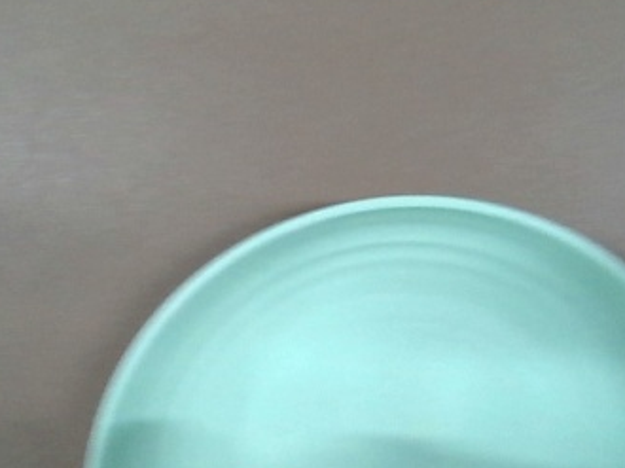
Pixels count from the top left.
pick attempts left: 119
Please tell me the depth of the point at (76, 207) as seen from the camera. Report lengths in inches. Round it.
9 inches.
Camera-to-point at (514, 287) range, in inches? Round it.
9 inches.
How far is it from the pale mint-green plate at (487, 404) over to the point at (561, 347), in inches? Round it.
1 inch.
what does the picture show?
part of a plain dish resting on a brownish surface, seen from above and a bit blurry.
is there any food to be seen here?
no, none
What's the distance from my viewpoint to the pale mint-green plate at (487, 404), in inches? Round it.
9 inches.
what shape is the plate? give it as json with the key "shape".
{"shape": "round"}
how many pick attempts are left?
119 attempts
